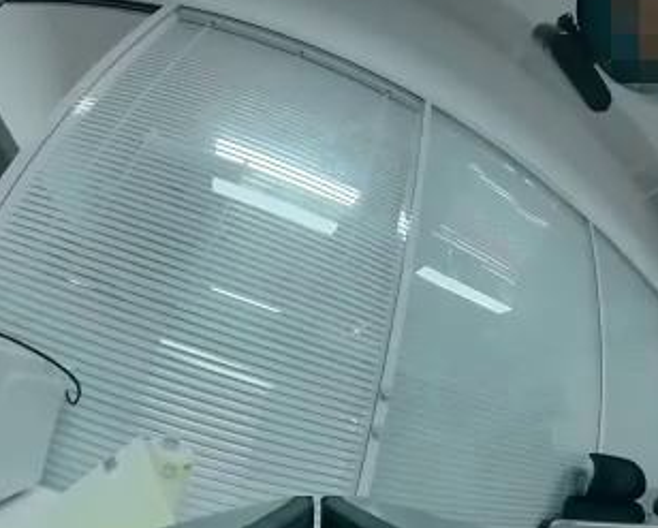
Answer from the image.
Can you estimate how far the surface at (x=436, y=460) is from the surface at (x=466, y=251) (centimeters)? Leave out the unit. 68.0
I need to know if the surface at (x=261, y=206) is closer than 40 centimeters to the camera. No.
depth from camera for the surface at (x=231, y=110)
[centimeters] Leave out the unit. 98.4
